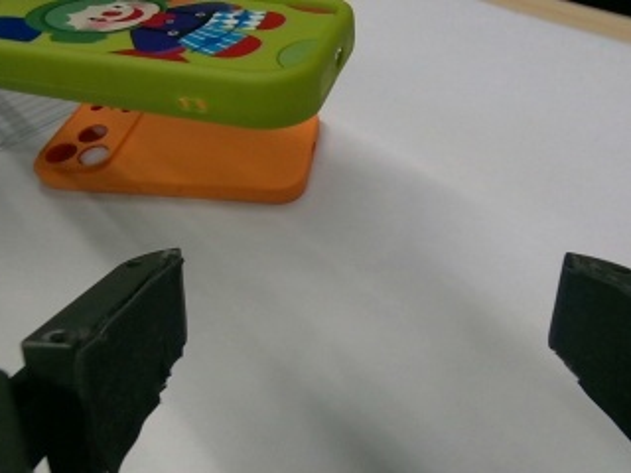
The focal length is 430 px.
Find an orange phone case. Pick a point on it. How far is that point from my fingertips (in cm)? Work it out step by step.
Where the fingertips would meet: pixel (359, 261), depth: about 11.2 cm
Orange phone case: pixel (188, 152), depth: about 23.6 cm
Ahead = object depth - fingertip depth = 23.6 - 11.2 = 12.4 cm
Right of the fingertips: about -8.4 cm
Down from the fingertips: about -5.3 cm
Total distance = sqrt(ahead^2 + right^2 + down^2) = sqrt(12.4^2 + (-8.4)^2 + (-5.3)^2) = 15.9 cm
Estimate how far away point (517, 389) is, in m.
0.158
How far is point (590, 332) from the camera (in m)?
0.079
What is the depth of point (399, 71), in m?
0.299
